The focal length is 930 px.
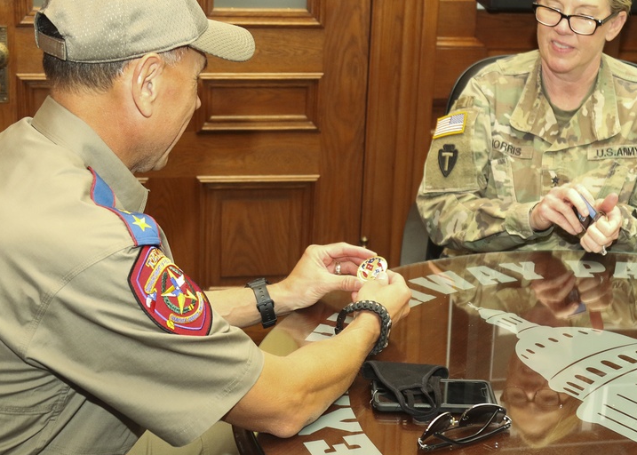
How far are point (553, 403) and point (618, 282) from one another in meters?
0.62

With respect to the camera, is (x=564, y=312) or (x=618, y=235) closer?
(x=564, y=312)

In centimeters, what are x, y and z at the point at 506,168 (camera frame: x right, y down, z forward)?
(49, -15, 241)

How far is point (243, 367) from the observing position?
124 cm

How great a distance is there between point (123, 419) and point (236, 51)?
23.8 inches

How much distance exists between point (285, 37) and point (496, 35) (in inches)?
29.0

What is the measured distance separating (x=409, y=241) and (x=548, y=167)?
0.41 m

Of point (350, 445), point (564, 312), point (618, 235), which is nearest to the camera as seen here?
point (350, 445)

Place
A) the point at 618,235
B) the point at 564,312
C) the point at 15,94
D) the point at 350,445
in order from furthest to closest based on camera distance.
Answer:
the point at 15,94
the point at 618,235
the point at 564,312
the point at 350,445

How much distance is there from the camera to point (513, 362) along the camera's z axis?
152 centimetres

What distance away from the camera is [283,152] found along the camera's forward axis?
327cm

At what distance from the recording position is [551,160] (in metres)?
2.41

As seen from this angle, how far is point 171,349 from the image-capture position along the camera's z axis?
1.18m

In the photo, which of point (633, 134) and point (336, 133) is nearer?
point (633, 134)

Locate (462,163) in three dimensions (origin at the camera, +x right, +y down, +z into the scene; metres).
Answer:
(0.37, -0.16, 2.40)

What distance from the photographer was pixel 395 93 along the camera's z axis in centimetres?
325

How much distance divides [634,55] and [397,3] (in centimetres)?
88

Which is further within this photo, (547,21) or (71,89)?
(547,21)

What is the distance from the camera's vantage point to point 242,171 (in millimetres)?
3255

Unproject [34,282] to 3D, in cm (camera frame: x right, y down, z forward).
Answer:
(-35, 7, 114)

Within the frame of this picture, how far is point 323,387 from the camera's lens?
4.35 feet

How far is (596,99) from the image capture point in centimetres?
243

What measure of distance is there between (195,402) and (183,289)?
0.48 feet
